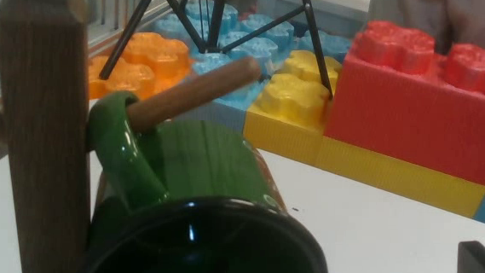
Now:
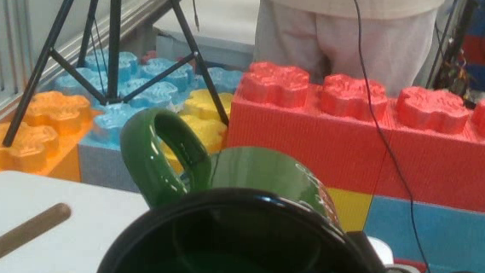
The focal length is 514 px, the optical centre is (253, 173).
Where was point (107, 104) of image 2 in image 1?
[206, 52]
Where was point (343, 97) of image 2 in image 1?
[474, 68]
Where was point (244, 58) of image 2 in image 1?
[349, 24]
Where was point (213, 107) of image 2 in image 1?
[315, 68]
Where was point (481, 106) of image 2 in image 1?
out of view
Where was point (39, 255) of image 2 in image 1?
hidden
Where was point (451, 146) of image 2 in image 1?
out of view
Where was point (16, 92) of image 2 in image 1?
[116, 28]
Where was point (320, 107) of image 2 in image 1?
[444, 77]
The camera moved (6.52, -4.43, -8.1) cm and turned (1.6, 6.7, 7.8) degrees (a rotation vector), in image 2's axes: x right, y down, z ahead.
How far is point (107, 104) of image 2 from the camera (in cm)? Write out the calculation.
In image 1: (206, 52)
Lens distortion: small
Without the rotation = (206, 52) rotated by (-1.6, -6.7, -7.8) degrees = (130, 77)
Shift in y = 77 − 104 = -27 px
Pixels from centre = 77 − 173 = -96 px
Depth = (focal length × move down − pixels from centre × move ahead) / shift = (514 × (-4.43) − (-96) × (-8.1)) / (-27) = (-2277.02 − 777.6) / (-27) = -3054.62 / (-27) = 113.1 cm
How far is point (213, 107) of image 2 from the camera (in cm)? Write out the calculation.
In image 1: (315, 68)
Lens distortion: small
Without the rotation = (315, 68) rotated by (-1.6, -6.7, -7.8) degrees = (241, 80)
Shift in x = 241 − 213 = 28 px
Pixels from centre = 241 − 253 = -12 px
Depth = (focal length × move right − pixels from centre × move ahead) / shift = (514 × 6.52 − (-12) × (-8.1)) / 28 = (3351.28 − 97.2) / 28 = 3254.08 / 28 = 116.2 cm
